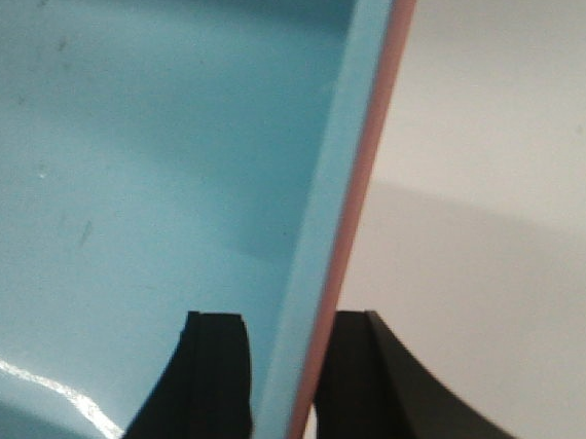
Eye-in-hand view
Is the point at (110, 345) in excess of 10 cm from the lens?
Yes
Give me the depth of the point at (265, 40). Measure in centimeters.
17.8
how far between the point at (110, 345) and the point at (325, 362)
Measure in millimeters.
124
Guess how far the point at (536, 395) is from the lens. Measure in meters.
0.280
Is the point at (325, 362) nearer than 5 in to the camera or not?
Yes
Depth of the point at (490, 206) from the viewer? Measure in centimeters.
31.0
